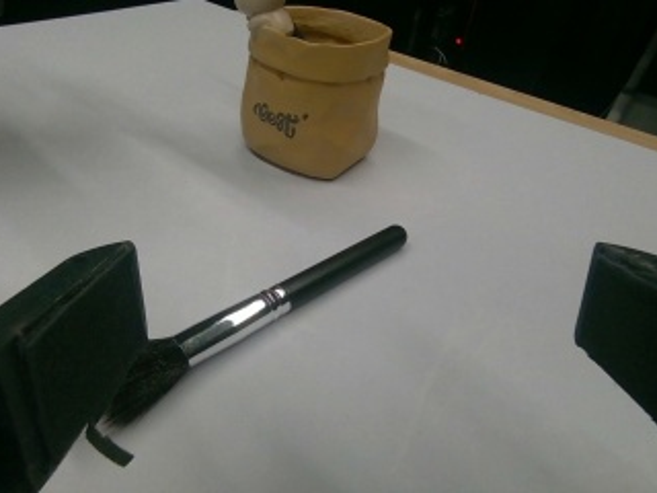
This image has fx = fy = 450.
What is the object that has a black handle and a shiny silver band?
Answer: It is a brush with dark bristles.
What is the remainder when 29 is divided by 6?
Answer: The remainder is 5.
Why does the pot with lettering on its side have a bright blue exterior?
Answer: The pot is not bright blue; its exterior is a yellowish tan.
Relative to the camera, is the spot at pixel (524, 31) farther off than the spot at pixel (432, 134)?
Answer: yes
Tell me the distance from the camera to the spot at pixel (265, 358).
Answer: about 16.6cm
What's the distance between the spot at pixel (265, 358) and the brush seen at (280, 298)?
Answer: about 2.4cm
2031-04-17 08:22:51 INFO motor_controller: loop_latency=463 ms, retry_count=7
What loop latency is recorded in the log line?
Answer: 463 ms
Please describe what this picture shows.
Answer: The picture shows a brush and a tan pot resting on a white surface, with two dark gripper fingers visible at the sides.
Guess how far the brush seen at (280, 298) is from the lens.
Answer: about 17.6cm
